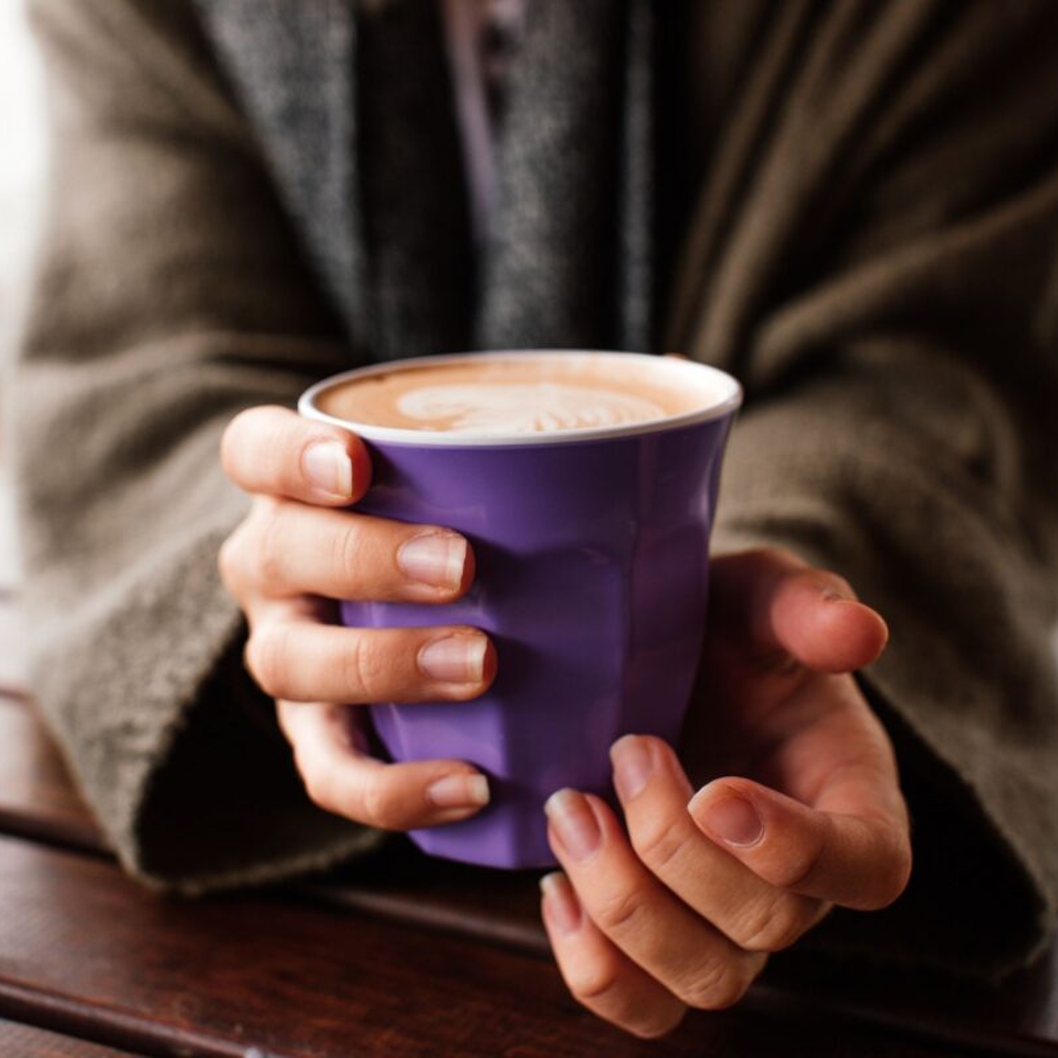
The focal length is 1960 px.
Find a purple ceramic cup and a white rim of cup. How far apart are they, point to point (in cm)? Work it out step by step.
Purple ceramic cup: pixel (552, 594), depth ≈ 37.6 cm
White rim of cup: pixel (528, 439), depth ≈ 35.6 cm
Difference in the image plane ≈ 2.9 cm
Depth difference = 37.6 - 35.6 = 2.0 cm
Straight-line distance = √(difference in the image plane² + depth difference²) = √(2.9² + 2.0²) = 3.5 cm
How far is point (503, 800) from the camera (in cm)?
40.1
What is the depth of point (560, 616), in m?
0.379
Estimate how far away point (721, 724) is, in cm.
44.3
